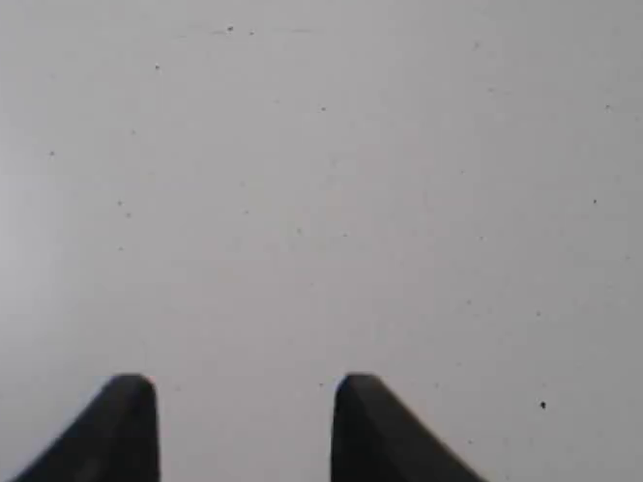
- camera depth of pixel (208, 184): 316 millimetres
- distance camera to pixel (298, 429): 288 millimetres
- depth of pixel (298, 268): 303 millimetres
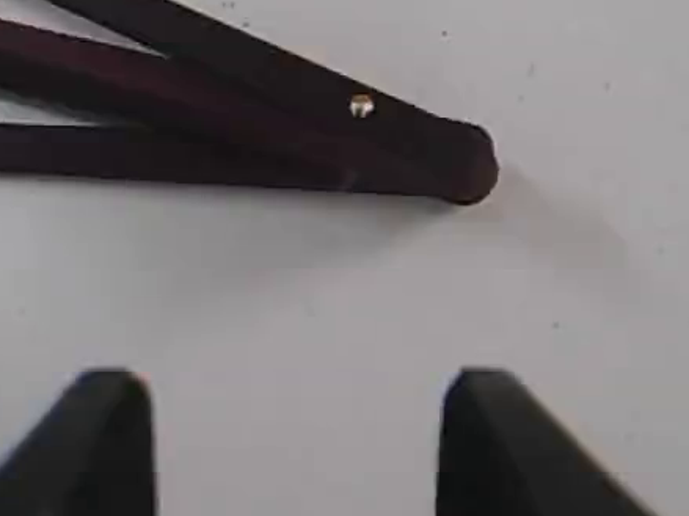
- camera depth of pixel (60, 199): 308 millimetres
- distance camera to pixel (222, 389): 295 millimetres
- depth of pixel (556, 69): 296 millimetres
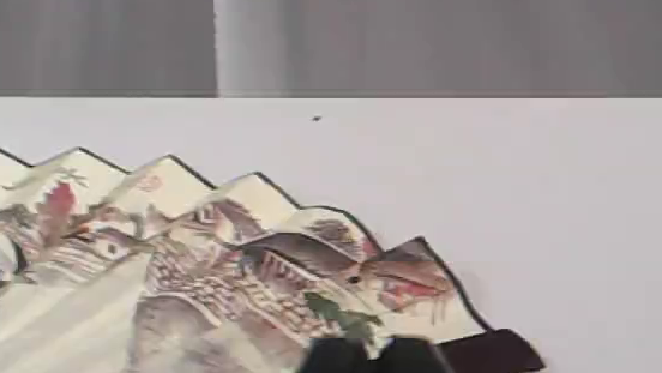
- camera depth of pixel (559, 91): 1488 millimetres
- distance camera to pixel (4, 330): 470 millimetres
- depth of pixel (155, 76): 1448 millimetres
